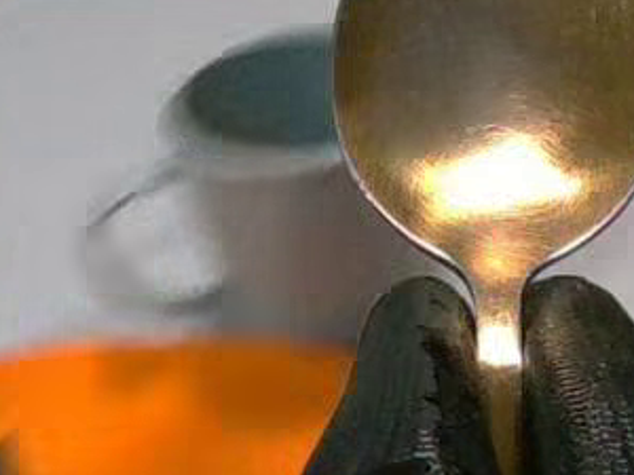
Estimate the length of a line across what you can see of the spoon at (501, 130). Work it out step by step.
Real size ~ 4.5 cm
Endpoints: (335, 49), (633, 195)
Apparent size = sqrt((633 - 335)**2 + (195 - 49)**2) = 332 px
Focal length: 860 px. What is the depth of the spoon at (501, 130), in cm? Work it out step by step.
Distance from the camera = focal length * real size / apparent size = 860 * 4.5 / 332 = 11.7 cm
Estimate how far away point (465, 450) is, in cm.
6.7
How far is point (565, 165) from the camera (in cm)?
11.2
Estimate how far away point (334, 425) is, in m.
0.072
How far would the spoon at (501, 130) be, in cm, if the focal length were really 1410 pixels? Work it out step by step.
Distance from the camera = focal length * real size / apparent size = 1410 * 4.5 / 332 = 19.1 cm
